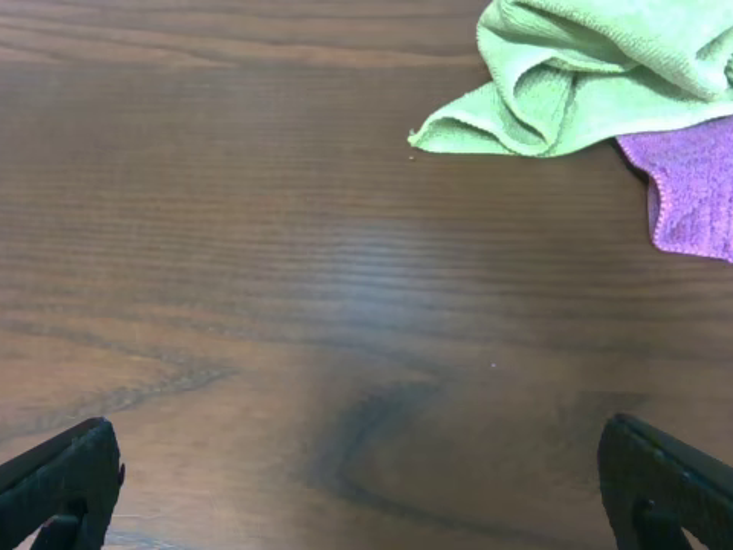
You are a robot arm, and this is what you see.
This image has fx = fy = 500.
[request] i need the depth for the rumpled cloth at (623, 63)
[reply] ~0.236 m
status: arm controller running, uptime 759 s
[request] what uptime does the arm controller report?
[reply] the arm controller reports an uptime of 759 s.
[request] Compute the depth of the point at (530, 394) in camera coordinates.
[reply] ~0.189 m
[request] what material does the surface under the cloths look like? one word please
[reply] wood
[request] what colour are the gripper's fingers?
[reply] the gripper's fingers are black.
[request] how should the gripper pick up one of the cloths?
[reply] pinch a raised fold or a loose edge and lift it slowly so it doesn't slip out.
